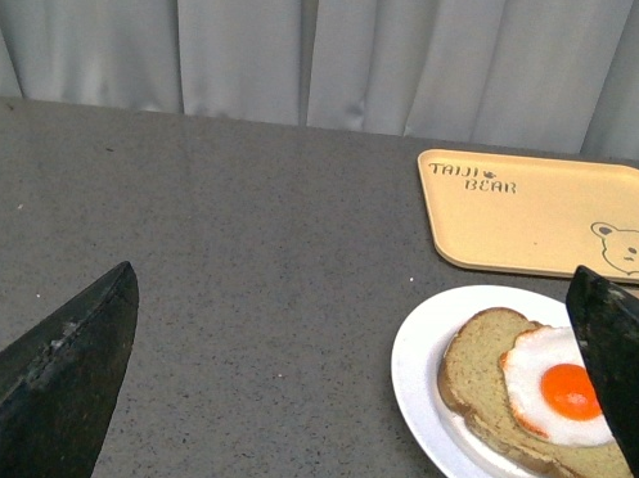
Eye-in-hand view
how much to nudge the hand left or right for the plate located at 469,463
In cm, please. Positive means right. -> 10.1
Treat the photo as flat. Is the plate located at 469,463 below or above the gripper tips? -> below
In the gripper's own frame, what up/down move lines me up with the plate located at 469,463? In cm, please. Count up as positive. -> -25.1
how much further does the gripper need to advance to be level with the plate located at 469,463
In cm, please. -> 11.9
